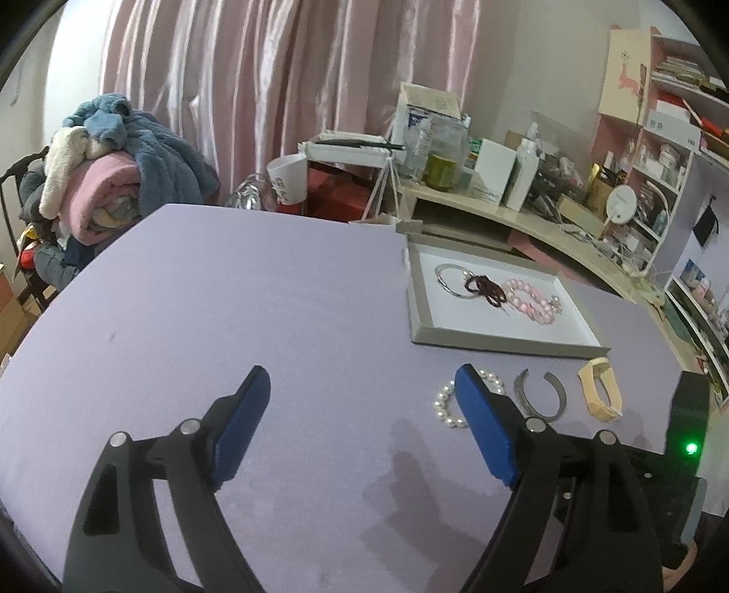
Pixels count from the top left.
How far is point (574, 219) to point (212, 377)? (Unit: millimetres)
~1147 millimetres

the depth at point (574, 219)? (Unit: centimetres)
~79.4 centimetres

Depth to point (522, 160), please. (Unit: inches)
~26.7 inches

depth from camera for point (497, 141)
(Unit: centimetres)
~91.2 centimetres

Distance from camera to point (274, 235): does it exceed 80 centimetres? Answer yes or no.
no

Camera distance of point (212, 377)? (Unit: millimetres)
~201 millimetres

